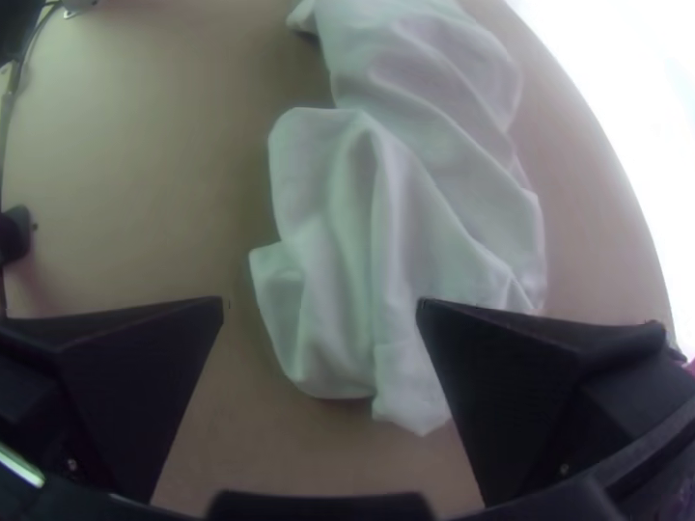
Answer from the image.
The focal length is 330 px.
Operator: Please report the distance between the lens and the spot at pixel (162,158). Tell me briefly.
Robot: Its depth is about 8.4 inches.
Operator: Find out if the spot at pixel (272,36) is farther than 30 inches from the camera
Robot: No.
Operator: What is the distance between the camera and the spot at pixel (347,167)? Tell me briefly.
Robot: The depth is 7.0 inches.
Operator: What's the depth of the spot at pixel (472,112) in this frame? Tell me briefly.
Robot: About 8.5 inches.
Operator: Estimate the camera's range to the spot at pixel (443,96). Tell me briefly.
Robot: I'd say 8.2 inches.
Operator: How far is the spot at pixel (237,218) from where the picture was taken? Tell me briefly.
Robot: 8.6 inches from the camera.
